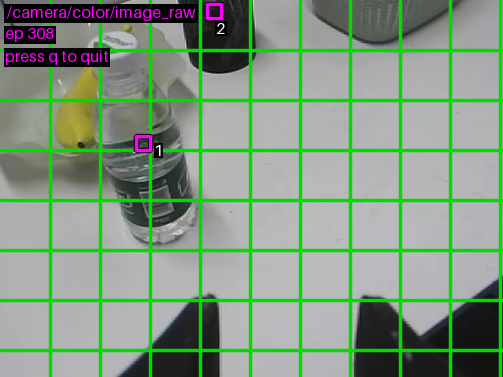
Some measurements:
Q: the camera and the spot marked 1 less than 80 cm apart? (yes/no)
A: Yes.
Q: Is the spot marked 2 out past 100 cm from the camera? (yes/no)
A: No.
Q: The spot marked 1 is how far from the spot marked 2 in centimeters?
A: 24.5 cm.
